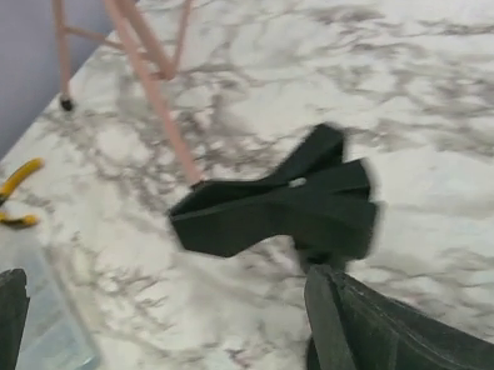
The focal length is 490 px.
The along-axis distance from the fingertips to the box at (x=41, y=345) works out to 5.5in.
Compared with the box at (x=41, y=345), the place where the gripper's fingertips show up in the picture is higher.
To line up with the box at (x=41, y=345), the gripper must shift left.
